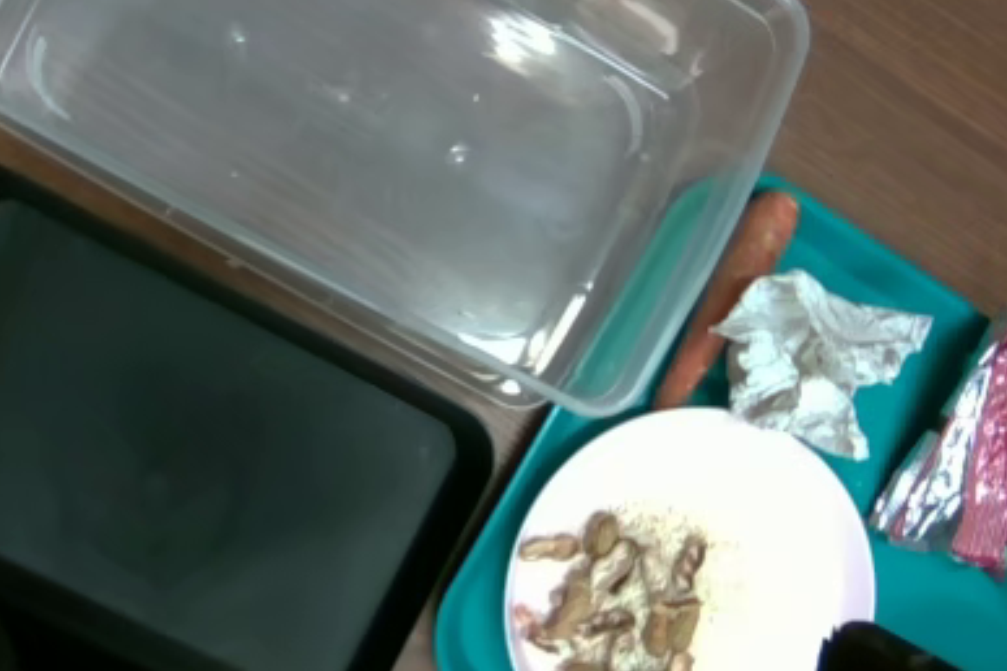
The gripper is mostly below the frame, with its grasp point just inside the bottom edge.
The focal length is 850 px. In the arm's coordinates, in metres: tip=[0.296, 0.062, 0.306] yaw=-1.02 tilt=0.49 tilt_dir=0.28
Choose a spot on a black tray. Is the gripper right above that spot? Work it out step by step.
Black tray: pixel (61, 394)
Spot straight below the gripper: (322, 436)
Offset right in the image ≈ -0.120 m
Offset up in the image ≈ 0.019 m
Image right, in the arm's axes = (cos(yaw), sin(yaw)) = (cos(-1.02), sin(-1.02)) = (0.523, -0.852)
Image up, in the arm's axes = (-sin(yaw), cos(yaw)) = (0.852, 0.523)
Move = offset right * image right + offset up * image up = -0.120 * (0.523, -0.852) + 0.019 * (0.852, 0.523) = (-0.047, 0.112) m
New position = tip + move = (0.296, 0.062) + (-0.047, 0.112) = (0.249, 0.174) m
Length of the move = sqrt((-0.047)^2 + 0.112^2) = 0.121 m
Lined up (within 0.02 m)? 0.121 >= 0.02, so no
